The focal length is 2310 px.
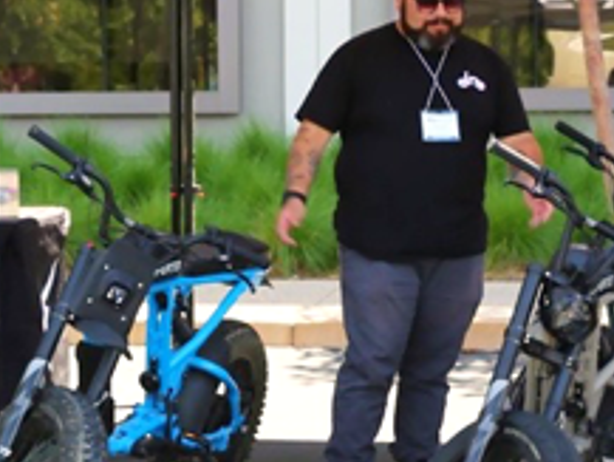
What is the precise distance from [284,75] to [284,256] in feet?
11.6

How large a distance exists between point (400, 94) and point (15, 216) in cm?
237

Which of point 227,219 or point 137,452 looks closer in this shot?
point 137,452

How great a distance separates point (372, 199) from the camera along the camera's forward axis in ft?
23.6

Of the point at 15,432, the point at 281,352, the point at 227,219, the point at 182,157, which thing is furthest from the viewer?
the point at 227,219

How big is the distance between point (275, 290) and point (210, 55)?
4.55 meters

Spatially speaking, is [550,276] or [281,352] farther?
[281,352]

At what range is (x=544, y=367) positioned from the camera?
21.5 ft

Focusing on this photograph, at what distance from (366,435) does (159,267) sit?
38.2 inches

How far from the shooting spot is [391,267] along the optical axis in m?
7.19

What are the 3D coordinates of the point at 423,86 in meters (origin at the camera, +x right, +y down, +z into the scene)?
(0.36, -0.45, 7.24)

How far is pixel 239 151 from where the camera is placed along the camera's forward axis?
1609 centimetres

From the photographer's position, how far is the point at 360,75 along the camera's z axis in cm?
726

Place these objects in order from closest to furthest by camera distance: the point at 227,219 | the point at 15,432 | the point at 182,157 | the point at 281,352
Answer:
1. the point at 15,432
2. the point at 182,157
3. the point at 281,352
4. the point at 227,219

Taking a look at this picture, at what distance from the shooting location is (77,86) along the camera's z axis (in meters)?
17.5

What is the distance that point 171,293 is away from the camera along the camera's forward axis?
23.0 feet

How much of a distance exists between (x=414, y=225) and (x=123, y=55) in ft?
34.8

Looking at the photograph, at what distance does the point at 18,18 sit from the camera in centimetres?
1766

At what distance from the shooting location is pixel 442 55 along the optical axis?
7.30 meters

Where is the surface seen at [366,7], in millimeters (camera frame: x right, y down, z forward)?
(439, -1651, 17068)

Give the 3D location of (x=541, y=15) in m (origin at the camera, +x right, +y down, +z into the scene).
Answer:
(1.73, -1.58, 17.01)

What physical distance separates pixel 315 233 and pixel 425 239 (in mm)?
6610
